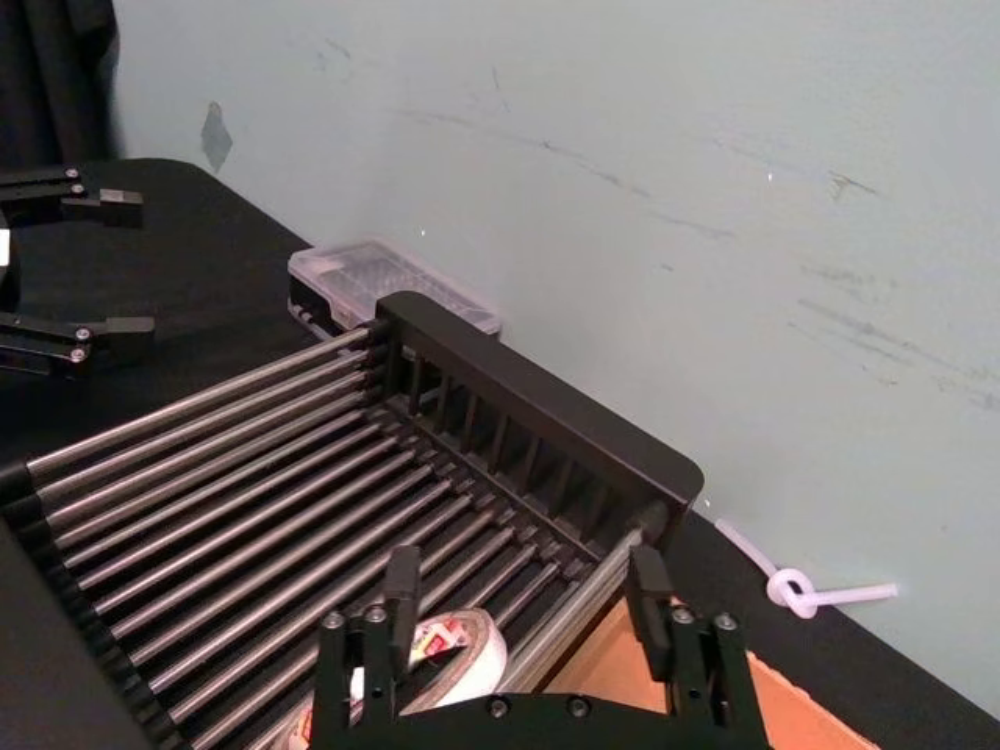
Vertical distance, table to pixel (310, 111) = 12 cm
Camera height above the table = 28 cm
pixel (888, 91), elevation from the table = 25 cm
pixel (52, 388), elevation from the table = 0 cm
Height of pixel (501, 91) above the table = 20 cm
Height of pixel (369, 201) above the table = 7 cm
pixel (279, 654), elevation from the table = 0 cm
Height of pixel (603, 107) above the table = 21 cm
